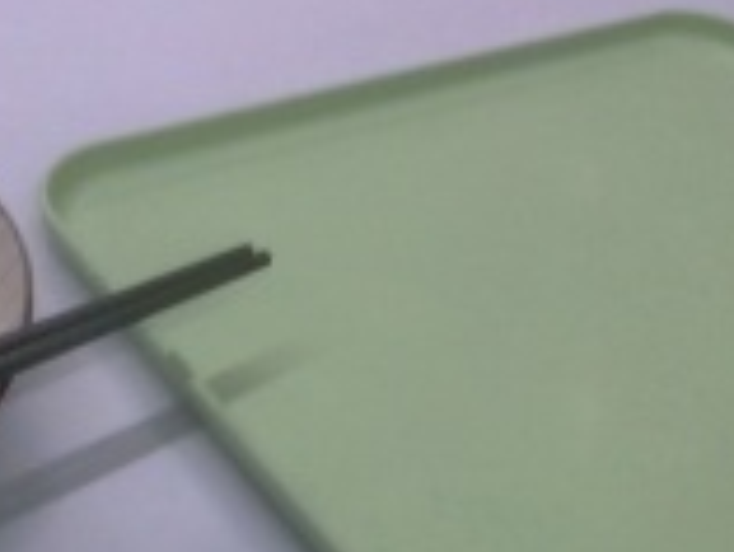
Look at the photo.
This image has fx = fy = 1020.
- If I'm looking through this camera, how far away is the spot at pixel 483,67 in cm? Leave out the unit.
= 43.5
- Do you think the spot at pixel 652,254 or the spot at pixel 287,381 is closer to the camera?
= spot at pixel 287,381
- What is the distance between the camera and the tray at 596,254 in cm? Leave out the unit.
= 35.3
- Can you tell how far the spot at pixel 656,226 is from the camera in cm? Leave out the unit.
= 37.5
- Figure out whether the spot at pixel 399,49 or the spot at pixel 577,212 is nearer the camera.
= spot at pixel 577,212
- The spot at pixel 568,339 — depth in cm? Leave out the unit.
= 31.3
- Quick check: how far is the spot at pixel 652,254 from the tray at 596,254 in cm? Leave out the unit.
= 2.1
